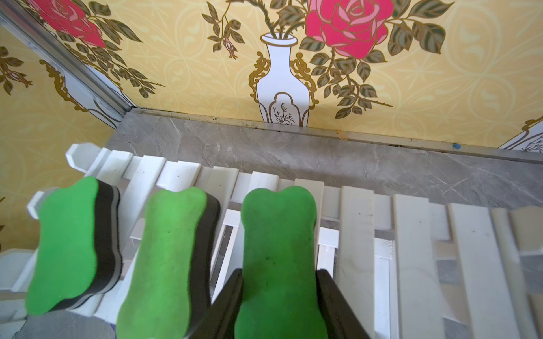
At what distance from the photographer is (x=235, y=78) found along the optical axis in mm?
432

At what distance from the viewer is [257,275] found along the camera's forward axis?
0.085 m

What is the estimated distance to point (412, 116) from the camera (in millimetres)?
411

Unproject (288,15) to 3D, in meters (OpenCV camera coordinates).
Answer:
(0.017, -0.230, 0.302)

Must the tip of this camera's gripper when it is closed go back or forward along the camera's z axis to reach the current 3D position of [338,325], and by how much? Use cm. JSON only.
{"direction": "back", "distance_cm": 3.3}

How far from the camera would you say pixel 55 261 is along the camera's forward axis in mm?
107

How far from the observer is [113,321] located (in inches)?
4.35

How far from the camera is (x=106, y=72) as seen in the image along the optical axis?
50.7 centimetres

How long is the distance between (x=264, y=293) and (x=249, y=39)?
0.385 metres

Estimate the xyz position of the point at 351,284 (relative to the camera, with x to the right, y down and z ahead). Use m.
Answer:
(0.040, 0.057, 0.104)

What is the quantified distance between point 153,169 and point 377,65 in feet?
1.232

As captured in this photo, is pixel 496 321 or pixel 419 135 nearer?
pixel 496 321

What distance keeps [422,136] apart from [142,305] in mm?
559

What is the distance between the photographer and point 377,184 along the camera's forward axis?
41.5cm

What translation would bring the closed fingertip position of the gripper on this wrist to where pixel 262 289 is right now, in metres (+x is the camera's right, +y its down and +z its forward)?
(-0.007, -0.003, -0.013)

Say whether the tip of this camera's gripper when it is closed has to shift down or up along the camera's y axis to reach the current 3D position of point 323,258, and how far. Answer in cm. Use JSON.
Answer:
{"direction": "down", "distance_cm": 5.4}

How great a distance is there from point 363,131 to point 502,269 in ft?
1.378

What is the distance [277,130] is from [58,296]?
1.484ft

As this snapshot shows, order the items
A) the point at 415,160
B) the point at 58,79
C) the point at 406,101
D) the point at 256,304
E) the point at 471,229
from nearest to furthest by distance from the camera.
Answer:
the point at 256,304 → the point at 471,229 → the point at 406,101 → the point at 415,160 → the point at 58,79

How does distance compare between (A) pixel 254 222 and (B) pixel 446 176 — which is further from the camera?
(B) pixel 446 176

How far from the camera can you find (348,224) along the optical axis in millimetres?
117

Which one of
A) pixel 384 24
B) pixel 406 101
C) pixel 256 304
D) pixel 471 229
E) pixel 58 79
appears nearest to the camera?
pixel 256 304

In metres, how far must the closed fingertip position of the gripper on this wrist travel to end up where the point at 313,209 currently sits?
0.037

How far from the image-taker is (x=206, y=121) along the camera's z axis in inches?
21.41

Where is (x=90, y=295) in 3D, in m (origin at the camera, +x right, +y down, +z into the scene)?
(-0.107, 0.066, 0.109)

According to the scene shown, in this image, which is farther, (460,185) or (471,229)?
(460,185)
